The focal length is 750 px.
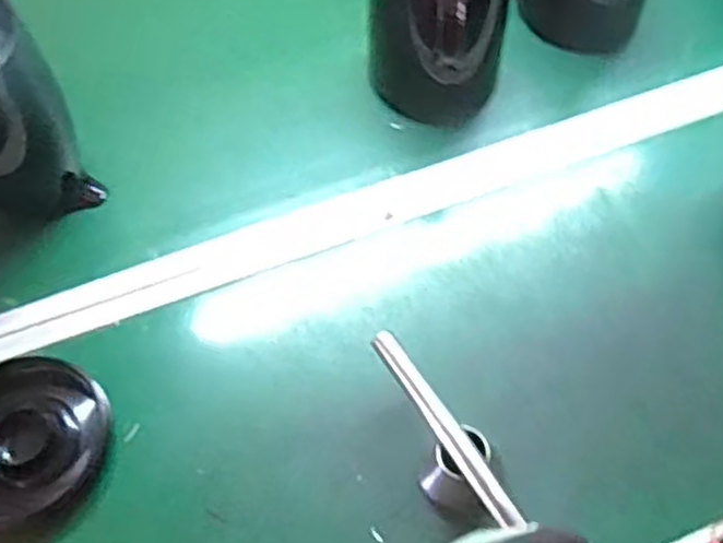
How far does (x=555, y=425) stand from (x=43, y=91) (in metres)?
0.488

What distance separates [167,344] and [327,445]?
0.524 feet

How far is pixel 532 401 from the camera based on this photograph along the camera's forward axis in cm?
60.0

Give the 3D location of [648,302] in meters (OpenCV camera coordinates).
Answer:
(0.247, 0.026, 0.631)

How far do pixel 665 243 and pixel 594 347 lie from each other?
12.0 centimetres

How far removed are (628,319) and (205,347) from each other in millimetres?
356

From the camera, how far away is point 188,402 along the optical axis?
2.014 ft

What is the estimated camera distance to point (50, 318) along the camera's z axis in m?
0.642

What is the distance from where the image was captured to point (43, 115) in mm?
626

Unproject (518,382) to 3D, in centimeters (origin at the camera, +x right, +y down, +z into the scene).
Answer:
(12.9, 9.0, 60.7)

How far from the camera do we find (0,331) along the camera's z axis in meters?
0.642

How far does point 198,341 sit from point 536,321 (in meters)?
0.285

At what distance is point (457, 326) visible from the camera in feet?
2.072

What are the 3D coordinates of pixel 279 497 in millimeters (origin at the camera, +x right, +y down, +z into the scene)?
(-60, 169, 572)

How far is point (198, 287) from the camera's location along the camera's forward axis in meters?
0.659

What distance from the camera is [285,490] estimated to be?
1.885 ft

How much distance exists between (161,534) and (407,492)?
0.602 feet

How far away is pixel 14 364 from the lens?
1.977 ft
